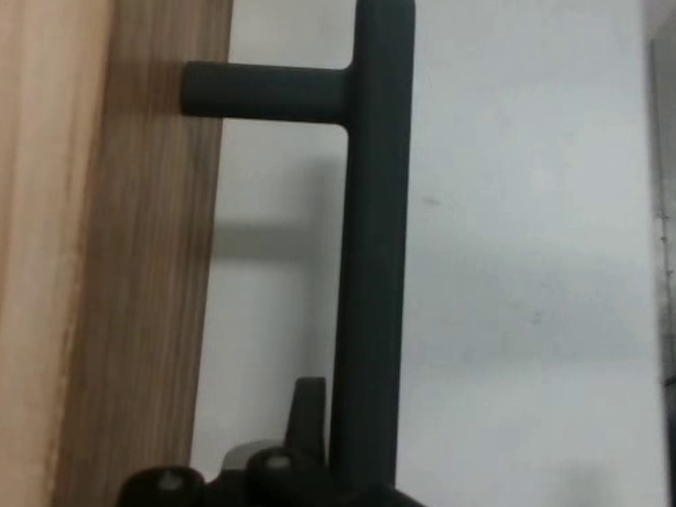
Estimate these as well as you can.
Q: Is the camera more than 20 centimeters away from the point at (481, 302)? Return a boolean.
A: true
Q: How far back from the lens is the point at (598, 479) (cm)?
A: It's 24.8 centimeters away.
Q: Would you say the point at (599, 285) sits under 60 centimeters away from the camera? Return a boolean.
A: true
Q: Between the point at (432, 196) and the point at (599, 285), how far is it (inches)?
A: It's about 2.4 inches.
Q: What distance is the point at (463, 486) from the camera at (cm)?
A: The camera is 24.8 centimeters from the point at (463, 486).
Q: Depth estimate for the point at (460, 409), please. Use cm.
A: Approximately 25.3 centimeters.
